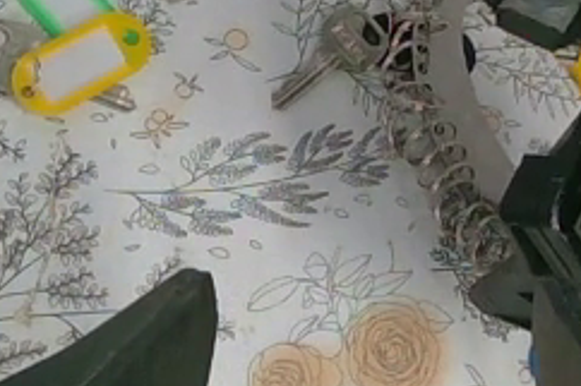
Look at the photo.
From which side should air be blown at the yellow-tagged key near <90, 58> to move it away from the photo's middle, left or right?
1: left
2: right
2
Would a small pan to the right move the yellow-tagged key near <90, 58> closer to the edge of the picture?
1: yes
2: no
1
